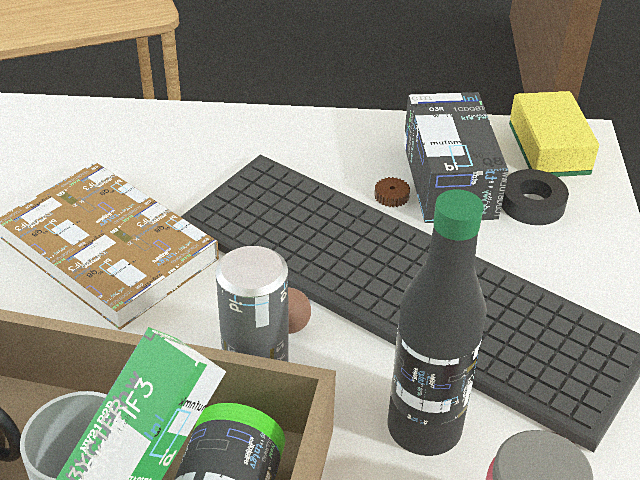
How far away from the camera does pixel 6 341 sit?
29.14 inches

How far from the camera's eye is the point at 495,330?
0.802 metres

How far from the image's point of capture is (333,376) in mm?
689

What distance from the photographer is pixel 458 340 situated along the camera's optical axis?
0.638 meters

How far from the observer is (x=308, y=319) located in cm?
80.4

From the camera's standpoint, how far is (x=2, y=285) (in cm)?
85.4

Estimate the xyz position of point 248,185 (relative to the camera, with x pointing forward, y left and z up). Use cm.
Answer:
(94.0, 7.2, 5.5)

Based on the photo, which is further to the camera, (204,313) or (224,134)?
(224,134)

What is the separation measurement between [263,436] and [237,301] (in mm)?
97

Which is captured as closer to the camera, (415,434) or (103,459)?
(103,459)

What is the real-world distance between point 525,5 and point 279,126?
5.771 ft

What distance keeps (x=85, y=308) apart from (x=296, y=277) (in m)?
0.190

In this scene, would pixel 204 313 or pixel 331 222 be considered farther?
pixel 331 222

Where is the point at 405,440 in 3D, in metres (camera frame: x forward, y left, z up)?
(0.725, -0.066, -0.155)

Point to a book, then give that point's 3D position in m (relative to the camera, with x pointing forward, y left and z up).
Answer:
(108, 243), at (0.862, 0.194, -0.003)

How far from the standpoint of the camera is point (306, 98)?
252.8 cm

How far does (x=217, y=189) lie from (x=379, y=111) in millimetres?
233

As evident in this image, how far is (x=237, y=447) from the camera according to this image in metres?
0.648
